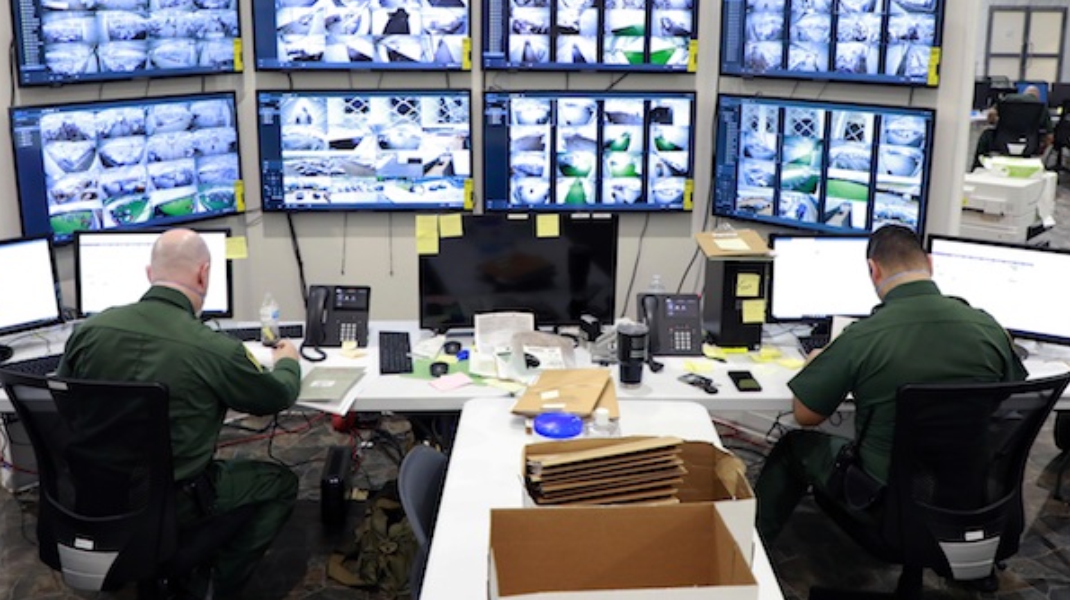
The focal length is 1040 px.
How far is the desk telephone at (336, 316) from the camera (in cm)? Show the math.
Edges: (305, 316), (369, 316)
Physical span parallel to the image plane ≈ 24.1 cm
Apparent span = 369 − 305 = 64 px
Distance = focal length × physical span / apparent span = 1040 × 24.1 / 64 = 391.6 cm
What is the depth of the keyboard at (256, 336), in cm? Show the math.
Edges: (219, 330), (303, 327)
Physical span parallel to the image plane ≈ 32.6 cm
Apparent span = √((303 − 219)² + (330 − 327)²) = 84 px
Distance = focal length × physical span / apparent span = 1040 × 32.6 / 84 = 403.6 cm
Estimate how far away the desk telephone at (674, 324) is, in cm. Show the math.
Edges: (638, 319), (702, 319)
Physical span parallel to the image plane ≈ 23.9 cm
Apparent span = 702 − 638 = 64 px
Distance = focal length × physical span / apparent span = 1040 × 23.9 / 64 = 388.4 cm
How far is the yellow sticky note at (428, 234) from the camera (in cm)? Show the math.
Edges: (426, 214), (427, 255)
Physical span parallel to the image plane ≈ 15.0 cm
Apparent span = √((427 − 426)² + (255 − 214)²) = 41 px
Distance = focal length × physical span / apparent span = 1040 × 15.0 / 41 = 380.5 cm
